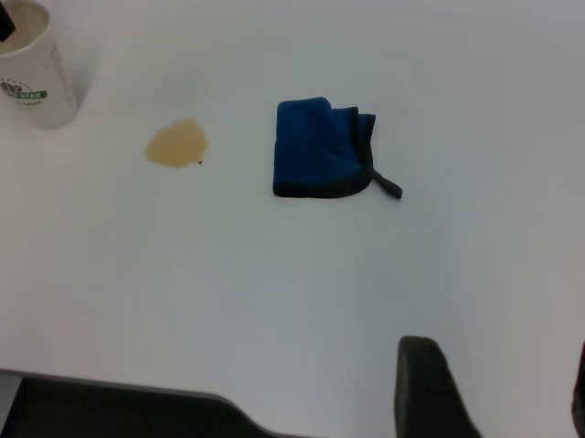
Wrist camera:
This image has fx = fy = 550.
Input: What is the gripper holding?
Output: Nothing
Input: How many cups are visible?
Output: Just one
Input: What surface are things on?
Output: They are on a plain white tabletop.
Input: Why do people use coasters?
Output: Coasters protect furniture from heat, moisture and ring marks left by drinks.
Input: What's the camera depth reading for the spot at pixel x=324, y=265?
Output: From the lens, the spot at pixel x=324, y=265 is about 529 millimetres away.
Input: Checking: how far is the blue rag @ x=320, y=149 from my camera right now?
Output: From the viewpoint of this photo, the blue rag @ x=320, y=149 is 590 millimetres away.
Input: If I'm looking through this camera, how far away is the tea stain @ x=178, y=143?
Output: From the look of it, the tea stain @ x=178, y=143 is 614 millimetres from the camera.
